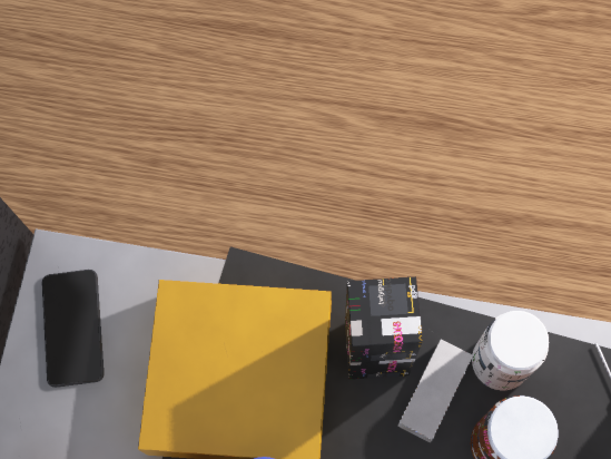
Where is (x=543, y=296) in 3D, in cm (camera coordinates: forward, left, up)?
(221.8, -50.6, -14.3)

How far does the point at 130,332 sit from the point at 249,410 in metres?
0.202

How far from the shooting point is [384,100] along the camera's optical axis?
2365 millimetres

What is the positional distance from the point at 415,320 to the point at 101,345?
426mm

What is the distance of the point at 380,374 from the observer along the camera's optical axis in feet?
4.187

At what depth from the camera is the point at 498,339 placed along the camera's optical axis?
3.845 ft

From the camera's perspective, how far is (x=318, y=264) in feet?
7.388

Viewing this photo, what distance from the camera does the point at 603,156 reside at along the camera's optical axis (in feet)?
7.584

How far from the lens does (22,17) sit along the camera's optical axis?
2.452 meters

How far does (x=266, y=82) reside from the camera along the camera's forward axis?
2.386 metres

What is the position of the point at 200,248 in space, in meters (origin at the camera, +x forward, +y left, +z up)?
(2.269, 0.226, -0.042)

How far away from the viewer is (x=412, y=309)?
111.0cm

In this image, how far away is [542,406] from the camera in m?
1.139

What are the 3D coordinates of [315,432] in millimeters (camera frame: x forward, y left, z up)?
(1210, -12, -235)
